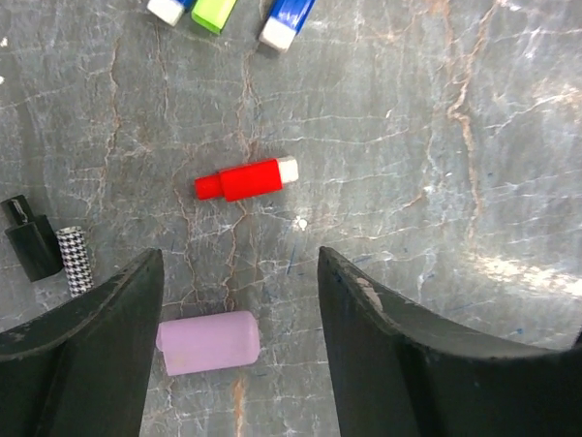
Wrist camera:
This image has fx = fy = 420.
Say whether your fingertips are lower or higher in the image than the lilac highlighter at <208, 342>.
In the image, the fingertips appear higher than the lilac highlighter at <208, 342>.
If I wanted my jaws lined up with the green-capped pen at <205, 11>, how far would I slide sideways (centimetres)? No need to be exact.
Left: 1 centimetre.
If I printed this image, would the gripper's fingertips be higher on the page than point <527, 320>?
Yes.
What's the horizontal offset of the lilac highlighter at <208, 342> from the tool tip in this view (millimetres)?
Left: 13 millimetres.
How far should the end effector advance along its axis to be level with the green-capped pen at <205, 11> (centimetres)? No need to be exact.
7 centimetres.
